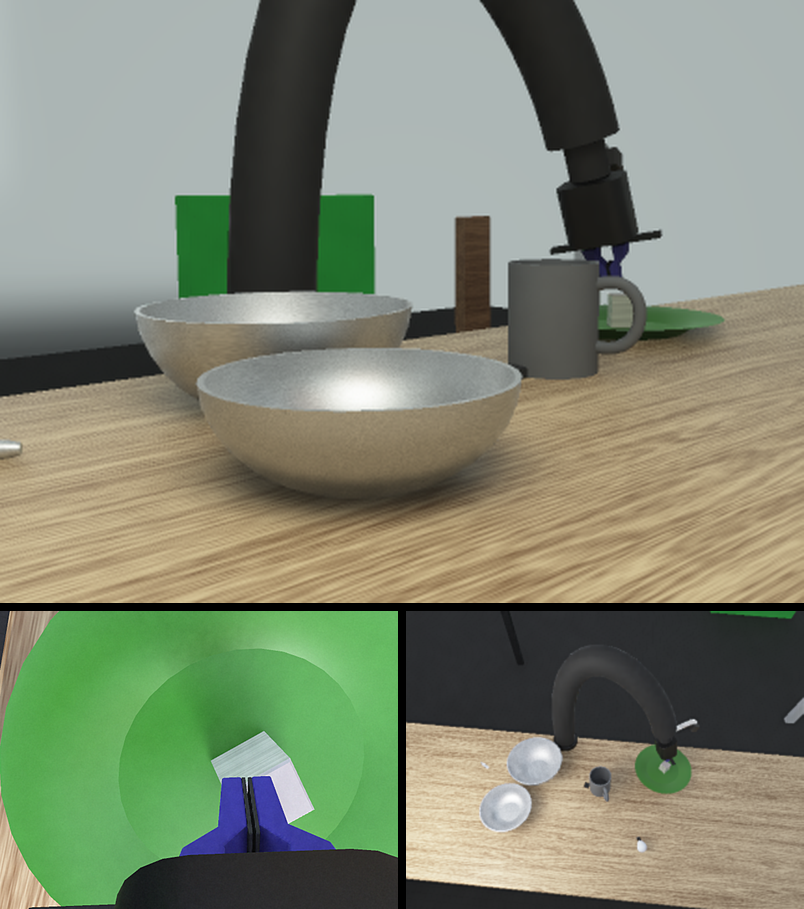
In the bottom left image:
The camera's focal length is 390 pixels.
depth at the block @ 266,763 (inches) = 5.7
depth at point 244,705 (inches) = 6.5
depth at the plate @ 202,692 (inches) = 6.3
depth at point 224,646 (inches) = 6.1
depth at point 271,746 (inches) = 6.1
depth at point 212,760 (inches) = 6.7
